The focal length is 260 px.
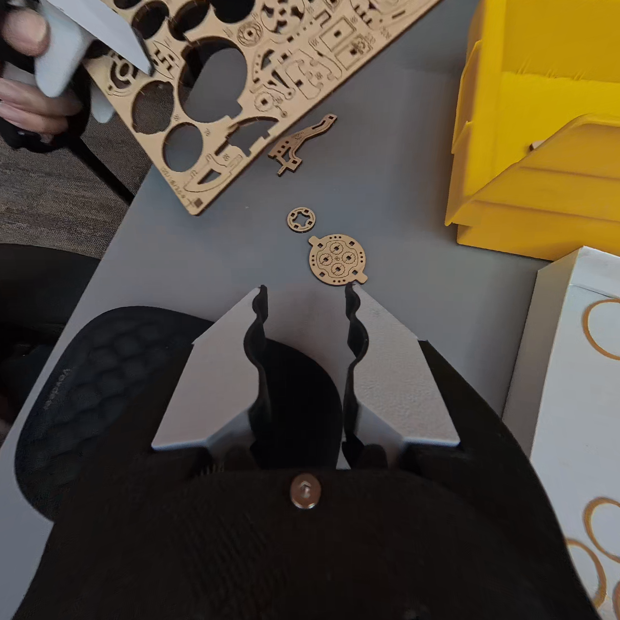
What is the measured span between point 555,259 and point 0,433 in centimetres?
49.1

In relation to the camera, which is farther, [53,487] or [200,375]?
[53,487]

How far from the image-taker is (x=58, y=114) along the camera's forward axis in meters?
0.192

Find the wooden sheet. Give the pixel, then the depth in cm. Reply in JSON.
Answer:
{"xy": [235, 84], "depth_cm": 25.1}

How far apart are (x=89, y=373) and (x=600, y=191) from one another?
0.932 ft

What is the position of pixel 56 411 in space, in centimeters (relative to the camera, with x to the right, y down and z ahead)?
(-14.8, 5.9, 15.2)

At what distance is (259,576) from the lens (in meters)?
0.040

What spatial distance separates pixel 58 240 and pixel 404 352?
1.475m

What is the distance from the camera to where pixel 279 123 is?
0.127 m

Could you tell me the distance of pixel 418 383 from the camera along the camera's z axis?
77 mm

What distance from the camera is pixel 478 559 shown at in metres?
0.042

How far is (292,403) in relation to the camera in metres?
0.148

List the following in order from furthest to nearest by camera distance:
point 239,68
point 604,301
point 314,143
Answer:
point 239,68 → point 314,143 → point 604,301

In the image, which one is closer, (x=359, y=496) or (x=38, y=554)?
(x=359, y=496)

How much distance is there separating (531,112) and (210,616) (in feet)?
1.127

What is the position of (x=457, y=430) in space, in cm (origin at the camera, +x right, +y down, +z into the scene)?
(3.7, 3.0, 6.5)

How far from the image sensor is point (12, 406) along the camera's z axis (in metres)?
0.299

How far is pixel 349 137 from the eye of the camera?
0.740ft
